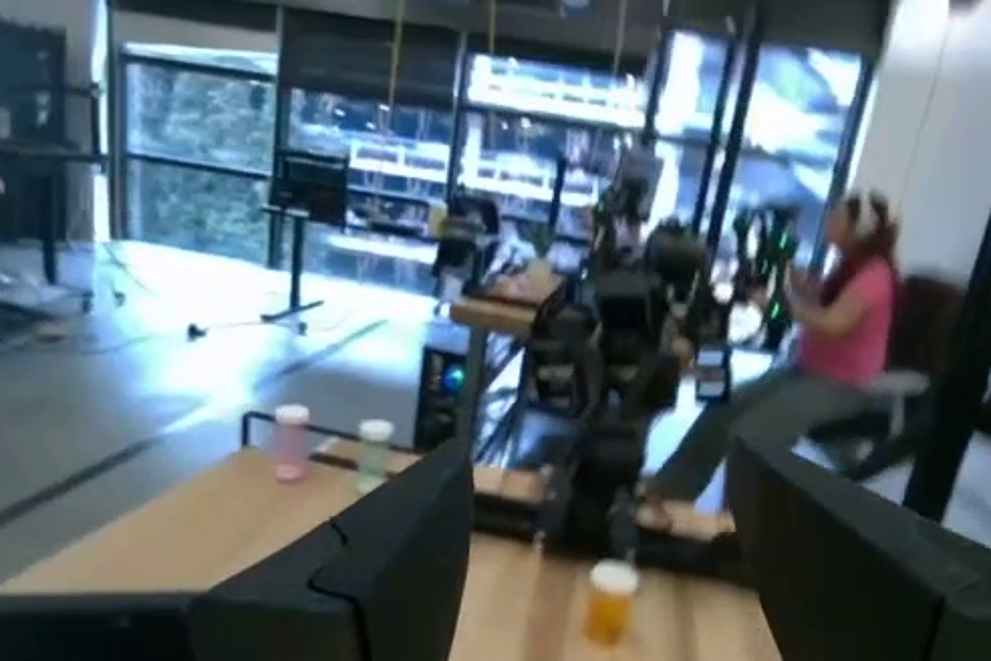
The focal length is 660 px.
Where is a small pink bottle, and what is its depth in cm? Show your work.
Position in the image: (295, 414)
Edge pixels: (292, 406), (292, 482)
Span in pixels = 482 − 406 = 76 px
Physical span ≈ 6.7 cm
Distance from the camera = focal length × physical span ÷ span in pixels = 660 × 6.7 ÷ 76 = 58.2 cm
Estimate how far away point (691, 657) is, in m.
0.638
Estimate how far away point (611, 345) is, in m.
0.600
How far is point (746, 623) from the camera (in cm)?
70.2
